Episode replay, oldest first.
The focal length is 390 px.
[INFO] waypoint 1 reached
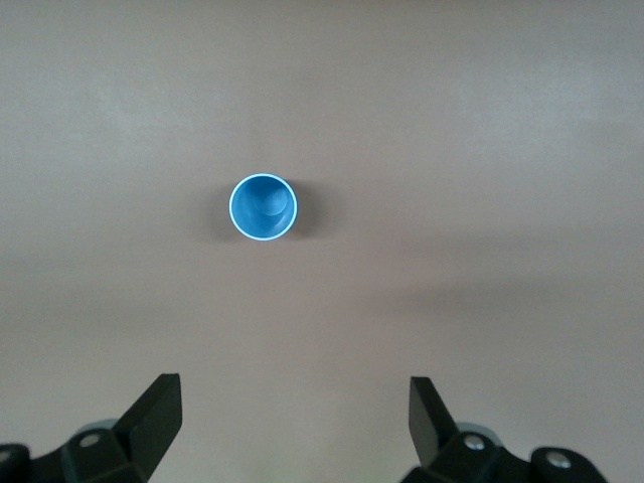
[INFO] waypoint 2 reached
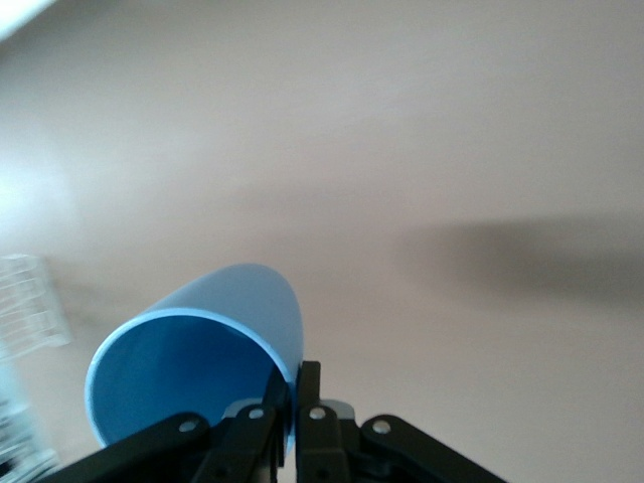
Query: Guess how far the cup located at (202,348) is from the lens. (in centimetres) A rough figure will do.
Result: 22 centimeters
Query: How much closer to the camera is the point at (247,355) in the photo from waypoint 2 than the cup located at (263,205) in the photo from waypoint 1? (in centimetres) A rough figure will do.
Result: 33 centimeters
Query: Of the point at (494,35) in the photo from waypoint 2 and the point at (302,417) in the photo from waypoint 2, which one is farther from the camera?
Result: The point at (494,35) in the photo from waypoint 2
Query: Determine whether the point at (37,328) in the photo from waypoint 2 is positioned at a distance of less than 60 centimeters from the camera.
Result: No
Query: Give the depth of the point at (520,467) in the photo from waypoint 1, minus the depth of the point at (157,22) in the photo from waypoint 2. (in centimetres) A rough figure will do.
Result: -37 centimeters
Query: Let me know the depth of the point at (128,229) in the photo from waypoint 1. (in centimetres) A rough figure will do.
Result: 56 centimeters
